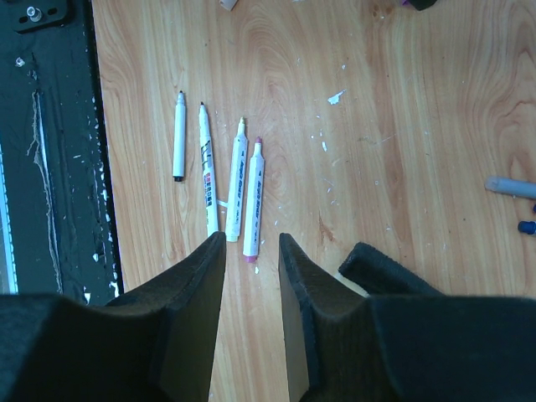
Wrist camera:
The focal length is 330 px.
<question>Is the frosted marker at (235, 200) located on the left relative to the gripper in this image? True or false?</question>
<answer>True</answer>
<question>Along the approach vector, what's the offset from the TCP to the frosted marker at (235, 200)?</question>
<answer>10.5 cm</answer>
